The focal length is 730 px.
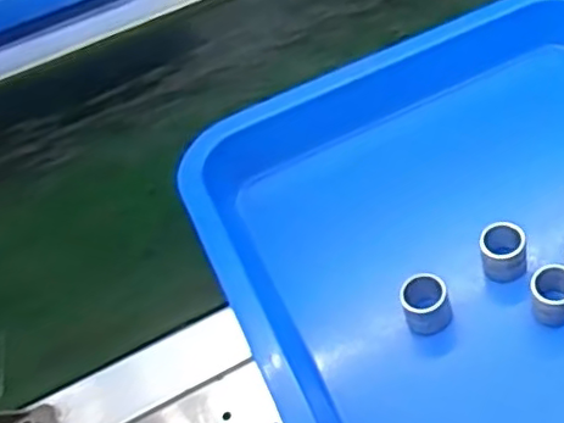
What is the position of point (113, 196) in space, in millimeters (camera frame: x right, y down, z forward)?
(-103, -7, 527)

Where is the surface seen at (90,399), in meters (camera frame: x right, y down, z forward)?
(-0.098, 0.102, 0.423)

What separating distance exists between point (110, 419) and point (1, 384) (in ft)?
0.259

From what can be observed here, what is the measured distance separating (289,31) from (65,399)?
314 millimetres

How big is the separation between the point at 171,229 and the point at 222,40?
173 mm

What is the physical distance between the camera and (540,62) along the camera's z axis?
1.563 ft

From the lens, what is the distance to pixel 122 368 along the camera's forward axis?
0.432m

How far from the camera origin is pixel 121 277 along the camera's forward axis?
18.75 inches

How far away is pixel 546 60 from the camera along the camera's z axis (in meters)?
0.474

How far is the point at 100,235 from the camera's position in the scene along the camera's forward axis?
50.1cm

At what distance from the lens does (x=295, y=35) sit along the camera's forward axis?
0.585 meters

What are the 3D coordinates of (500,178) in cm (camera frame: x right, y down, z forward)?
(15.3, -2.5, 49.6)

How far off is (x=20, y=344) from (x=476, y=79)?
324 mm

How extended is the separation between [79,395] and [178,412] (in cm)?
6.0

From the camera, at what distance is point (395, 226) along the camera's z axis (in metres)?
0.507

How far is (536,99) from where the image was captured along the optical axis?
0.482 metres

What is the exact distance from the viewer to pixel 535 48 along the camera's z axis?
0.472 meters
